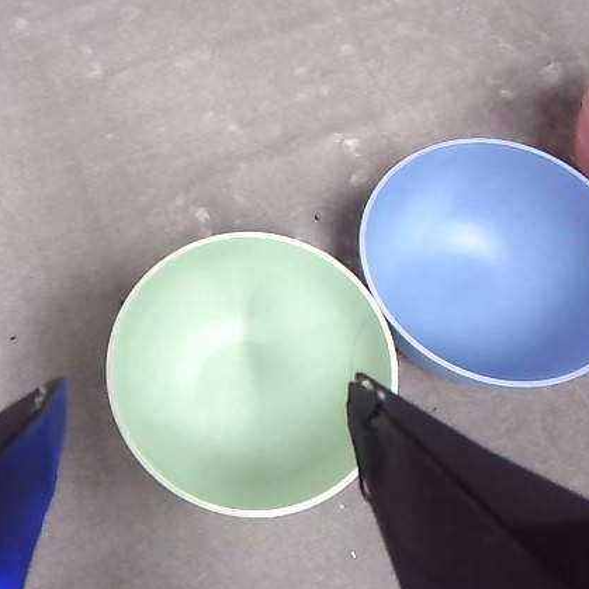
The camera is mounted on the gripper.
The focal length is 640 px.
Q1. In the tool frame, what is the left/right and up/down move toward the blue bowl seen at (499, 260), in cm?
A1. 19.0 to the right / 7.0 down

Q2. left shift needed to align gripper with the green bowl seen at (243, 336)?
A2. no

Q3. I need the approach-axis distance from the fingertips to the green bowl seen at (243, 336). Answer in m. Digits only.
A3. 0.251

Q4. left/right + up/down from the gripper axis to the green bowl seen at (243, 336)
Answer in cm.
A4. 2.2 to the right / 11.2 down

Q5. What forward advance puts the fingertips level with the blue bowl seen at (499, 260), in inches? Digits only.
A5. 11.0

